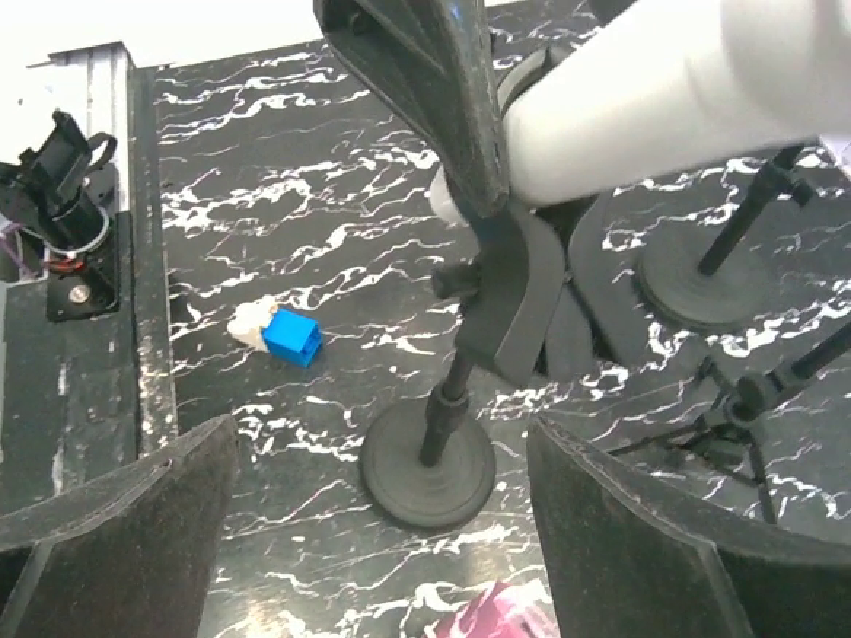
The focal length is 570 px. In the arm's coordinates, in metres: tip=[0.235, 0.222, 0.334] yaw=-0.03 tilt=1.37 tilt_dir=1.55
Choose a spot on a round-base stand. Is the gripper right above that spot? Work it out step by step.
Round-base stand: pixel (440, 495)
Where the gripper would land: (401, 586)
Offset right in the image ≈ 0.033 m
Offset up in the image ≈ 0.067 m
Image right, in the arm's axes = (cos(yaw), sin(yaw)) = (cos(-0.03), sin(-0.03)) = (1.000, -0.030)
Image up, in the arm's axes = (-sin(yaw), cos(yaw)) = (0.030, 1.000)
Move = offset right * image right + offset up * image up = 0.033 * (1.000, -0.030) + 0.067 * (0.030, 1.000) = (0.035, 0.066) m
New position = tip + move = (0.235, 0.222) + (0.035, 0.066) = (0.270, 0.288) m
Distance to move = sqrt(0.035^2 + 0.066^2) = 0.075 m
Lined up (within 0.02 m)? 0.075 >= 0.02, so no
